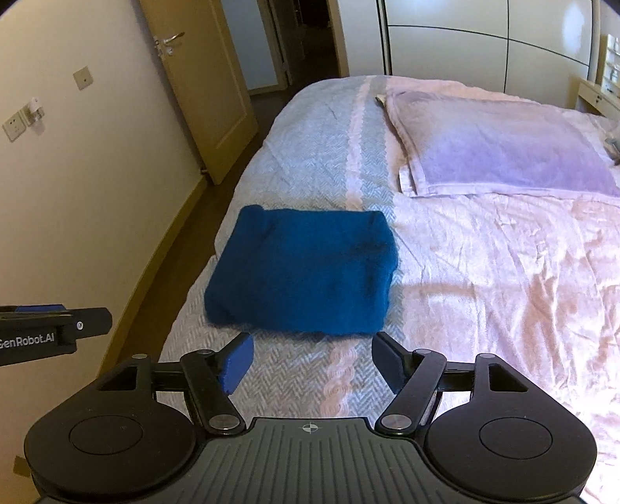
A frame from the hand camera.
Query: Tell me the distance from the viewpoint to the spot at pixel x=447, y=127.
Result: The depth is 63.7 cm.
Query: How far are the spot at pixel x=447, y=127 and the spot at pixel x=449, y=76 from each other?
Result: Roughly 180.8 cm.
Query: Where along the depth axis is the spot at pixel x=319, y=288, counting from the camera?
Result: 43.5 cm.
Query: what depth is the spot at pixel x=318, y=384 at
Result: Depth: 38.5 cm.
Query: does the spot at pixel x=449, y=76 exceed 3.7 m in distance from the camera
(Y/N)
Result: N
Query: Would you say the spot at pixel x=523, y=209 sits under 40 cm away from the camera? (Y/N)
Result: N
